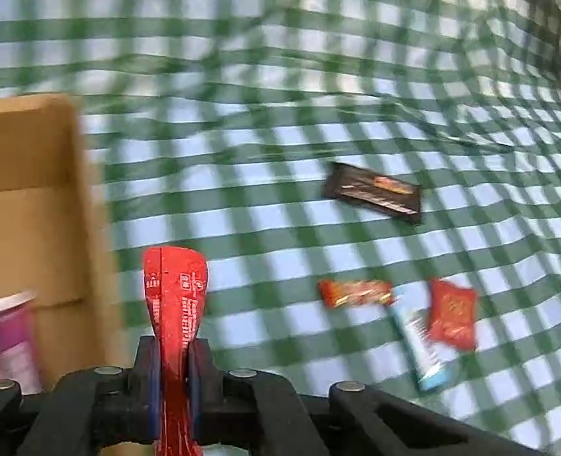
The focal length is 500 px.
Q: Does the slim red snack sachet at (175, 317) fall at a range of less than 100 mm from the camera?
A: Nope.
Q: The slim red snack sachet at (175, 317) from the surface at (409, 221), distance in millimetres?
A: 433 mm.
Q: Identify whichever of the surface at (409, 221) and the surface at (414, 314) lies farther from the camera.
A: The surface at (409, 221).
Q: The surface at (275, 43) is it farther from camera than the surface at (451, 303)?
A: Yep.
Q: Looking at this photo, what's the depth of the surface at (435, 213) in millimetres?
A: 560 mm.
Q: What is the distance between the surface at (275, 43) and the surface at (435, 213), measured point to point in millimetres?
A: 293 mm.
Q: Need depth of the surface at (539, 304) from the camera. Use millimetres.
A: 511 mm.
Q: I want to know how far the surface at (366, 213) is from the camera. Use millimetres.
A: 538 mm.
